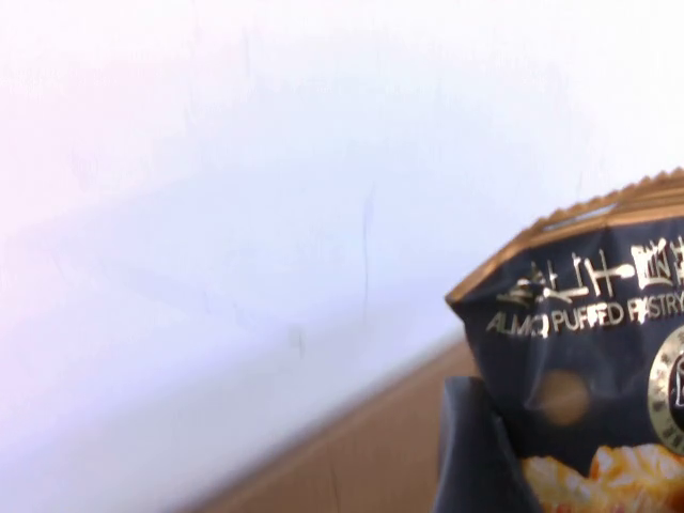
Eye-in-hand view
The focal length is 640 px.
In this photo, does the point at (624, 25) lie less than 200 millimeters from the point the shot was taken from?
No
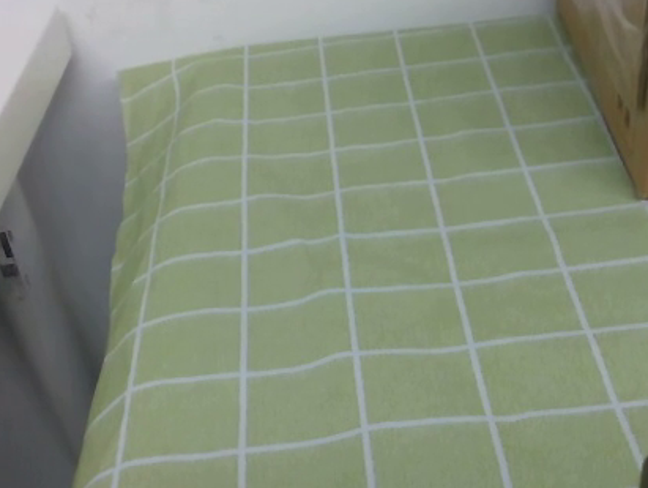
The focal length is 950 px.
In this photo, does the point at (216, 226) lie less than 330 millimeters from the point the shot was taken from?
No
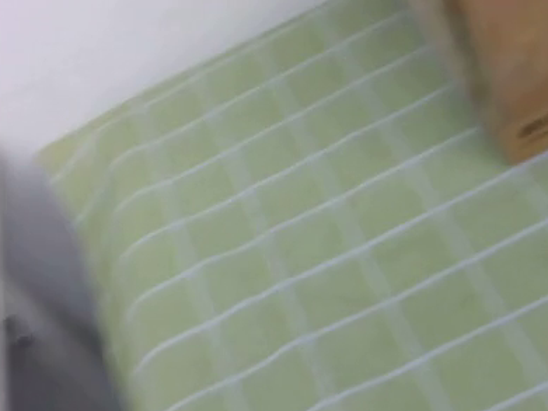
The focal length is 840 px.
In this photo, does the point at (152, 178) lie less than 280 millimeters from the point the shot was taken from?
No
